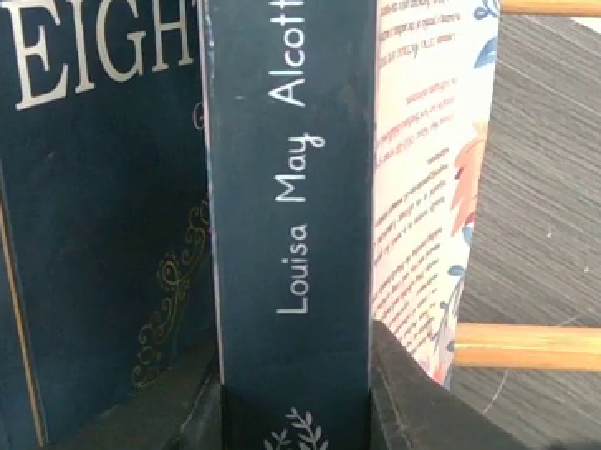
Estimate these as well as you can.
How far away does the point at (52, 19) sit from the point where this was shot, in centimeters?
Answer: 9.6 centimeters
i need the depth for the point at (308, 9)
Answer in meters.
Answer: 0.083 meters
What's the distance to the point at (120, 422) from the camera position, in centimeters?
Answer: 8.9 centimeters
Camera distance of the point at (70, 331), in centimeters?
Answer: 11.0 centimeters
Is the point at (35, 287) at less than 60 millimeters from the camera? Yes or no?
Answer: No
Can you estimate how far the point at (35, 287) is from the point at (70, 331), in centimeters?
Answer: 1.2 centimeters
